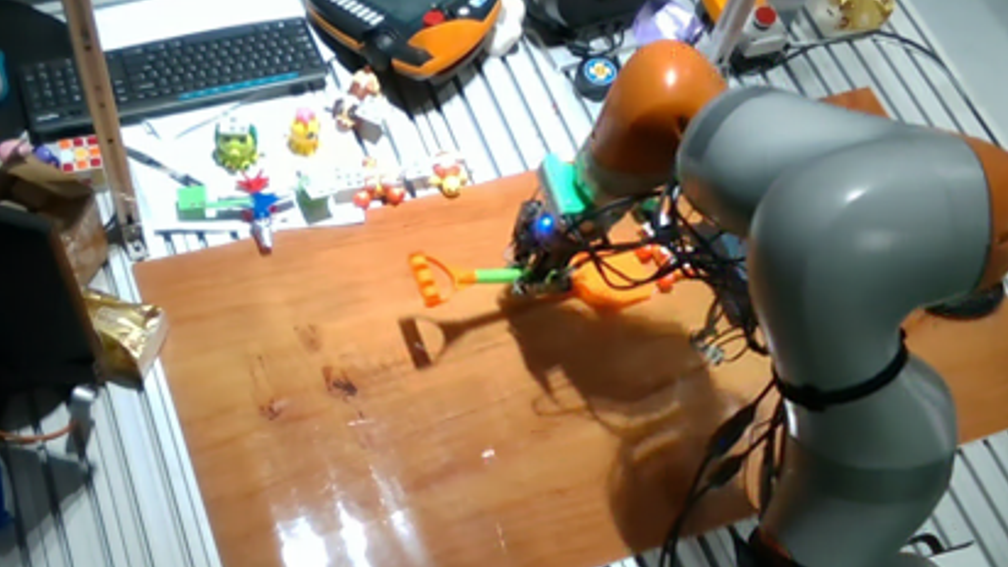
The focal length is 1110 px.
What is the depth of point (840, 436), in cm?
88.3
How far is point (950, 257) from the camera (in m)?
0.801
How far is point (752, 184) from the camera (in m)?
0.960
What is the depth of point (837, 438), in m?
0.886
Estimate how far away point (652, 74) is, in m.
1.129
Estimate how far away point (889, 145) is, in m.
0.843
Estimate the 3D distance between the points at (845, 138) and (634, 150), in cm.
28.7
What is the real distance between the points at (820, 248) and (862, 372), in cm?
11.1
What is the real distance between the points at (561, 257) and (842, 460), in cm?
57.4
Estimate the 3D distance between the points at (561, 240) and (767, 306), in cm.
53.4
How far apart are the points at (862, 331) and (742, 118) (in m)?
0.251
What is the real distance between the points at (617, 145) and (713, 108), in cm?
18.1
